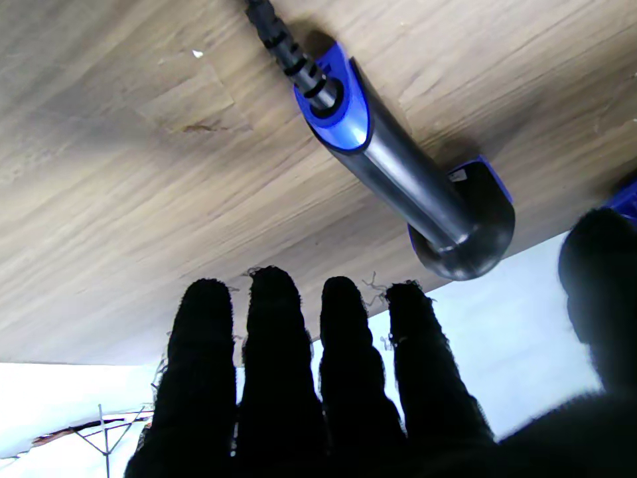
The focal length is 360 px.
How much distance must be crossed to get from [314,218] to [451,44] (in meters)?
0.140

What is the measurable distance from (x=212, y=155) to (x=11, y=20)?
0.085 m

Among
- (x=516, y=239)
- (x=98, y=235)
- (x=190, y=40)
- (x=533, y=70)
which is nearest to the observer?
(x=190, y=40)

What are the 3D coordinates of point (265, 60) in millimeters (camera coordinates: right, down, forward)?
(-21, -72, 147)

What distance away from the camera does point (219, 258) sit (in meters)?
0.277

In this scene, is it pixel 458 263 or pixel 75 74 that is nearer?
pixel 75 74

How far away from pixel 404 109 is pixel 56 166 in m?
0.167

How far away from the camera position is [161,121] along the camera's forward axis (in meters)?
0.160

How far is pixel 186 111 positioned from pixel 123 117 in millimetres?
25

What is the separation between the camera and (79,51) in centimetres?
12.8

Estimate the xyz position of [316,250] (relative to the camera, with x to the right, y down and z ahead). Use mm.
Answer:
(-1, 9, 304)

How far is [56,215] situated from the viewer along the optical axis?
0.195 meters

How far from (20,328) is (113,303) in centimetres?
7.1

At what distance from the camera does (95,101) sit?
146 millimetres

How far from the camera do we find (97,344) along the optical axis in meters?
0.360

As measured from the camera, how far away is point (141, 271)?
0.264m

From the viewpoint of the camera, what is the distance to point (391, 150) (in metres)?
0.143

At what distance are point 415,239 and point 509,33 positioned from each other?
0.111m

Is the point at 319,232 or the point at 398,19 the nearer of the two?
the point at 398,19

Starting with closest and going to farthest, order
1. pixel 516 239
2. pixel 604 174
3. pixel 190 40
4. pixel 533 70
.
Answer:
pixel 190 40 → pixel 533 70 → pixel 604 174 → pixel 516 239

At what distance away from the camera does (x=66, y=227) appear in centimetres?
20.4

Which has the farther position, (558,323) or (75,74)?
(558,323)

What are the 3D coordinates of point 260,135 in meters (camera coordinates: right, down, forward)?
(-0.028, -0.052, 0.182)
